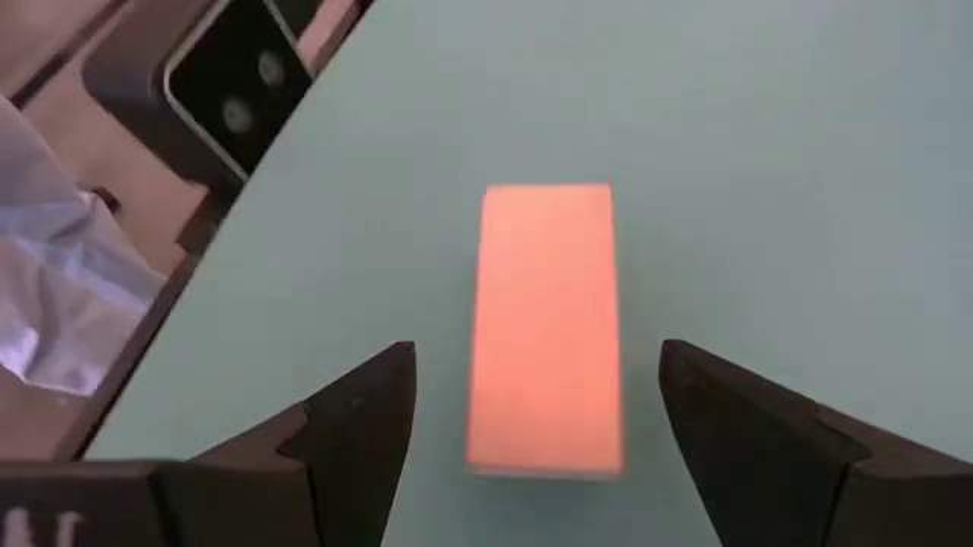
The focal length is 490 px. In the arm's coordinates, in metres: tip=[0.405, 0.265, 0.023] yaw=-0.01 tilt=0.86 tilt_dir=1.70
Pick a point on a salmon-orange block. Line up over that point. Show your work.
Salmon-orange block: pixel (549, 328)
Going straight down, the gripper lands at: (535, 360)
Gap right in the image ≈ 0.003 m
Gap up in the image ≈ 0.004 m
Image right, in the arm's axes = (cos(yaw), sin(yaw)) = (cos(-0.01), sin(-0.01)) = (1.000, -0.010)
Image up, in the arm's axes = (-sin(yaw), cos(yaw)) = (0.010, 1.000)
Move = gap right × image right + gap up × image up = 0.003 × (1.000, -0.010) + 0.004 × (0.010, 1.000) = (0.003, 0.004) m
New position = tip + move = (0.405, 0.265) + (0.003, 0.004) = (0.408, 0.269) m
Distance to move = √(0.003² + 0.004²) = 0.005 m
Lined up before the move (within 0.02 m)? 0.005 < 0.02, so yes
